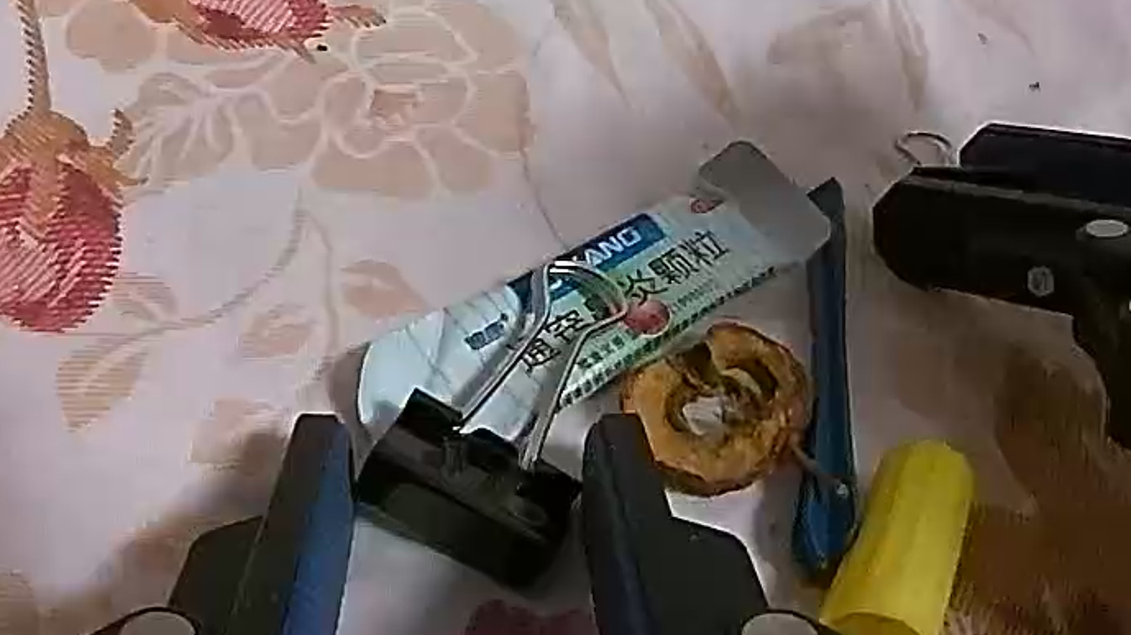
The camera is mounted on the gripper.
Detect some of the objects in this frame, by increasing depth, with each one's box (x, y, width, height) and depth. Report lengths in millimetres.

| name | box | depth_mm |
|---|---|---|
| blue plastic stick | [793, 179, 66, 403] | 118 |
| blue white snack packet | [356, 141, 475, 299] | 158 |

